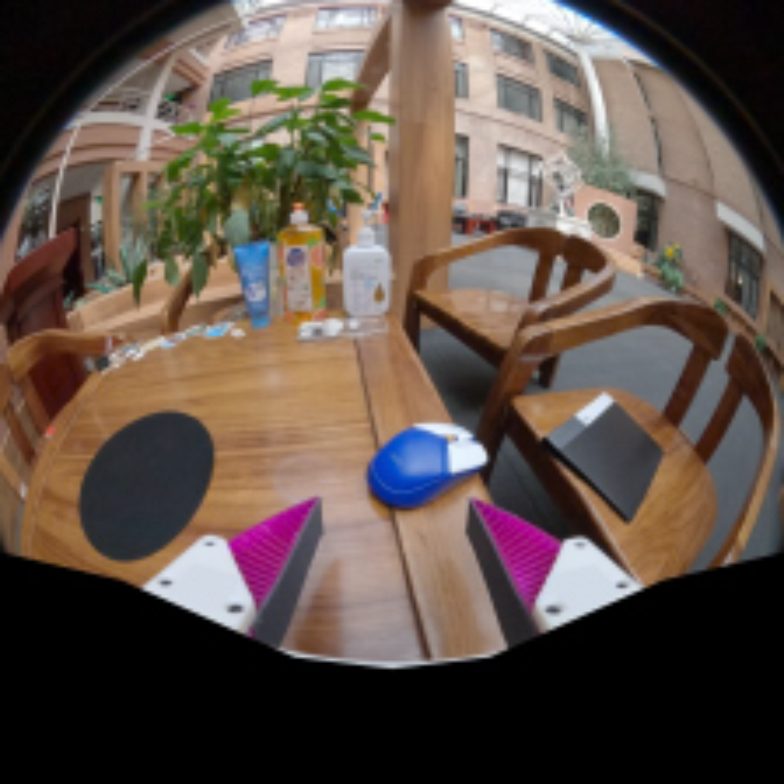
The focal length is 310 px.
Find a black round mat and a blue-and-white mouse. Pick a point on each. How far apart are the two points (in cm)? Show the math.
Black round mat: at (145, 484), depth: about 22.4 cm
Blue-and-white mouse: at (428, 463), depth: about 23.3 cm
Difference across the image: about 28.6 cm
Depth difference = 23.3 - 22.4 = 0.9 cm
Straight-line distance = sqrt(difference across the image^2 + depth difference^2) = sqrt(28.6^2 + 0.9^2) = 28.6 cm
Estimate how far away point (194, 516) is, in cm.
21.0
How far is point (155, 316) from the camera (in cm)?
129.8
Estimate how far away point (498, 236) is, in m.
1.20
